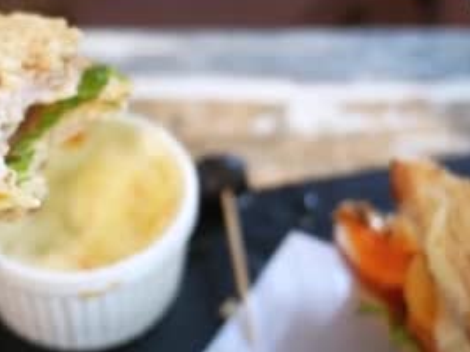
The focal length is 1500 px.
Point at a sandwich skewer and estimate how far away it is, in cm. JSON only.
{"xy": [227, 193], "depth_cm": 53.3}
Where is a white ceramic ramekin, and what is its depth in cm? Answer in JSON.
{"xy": [98, 289], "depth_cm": 47.5}
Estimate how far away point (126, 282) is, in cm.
47.5
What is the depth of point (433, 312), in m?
0.478
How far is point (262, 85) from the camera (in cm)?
61.1
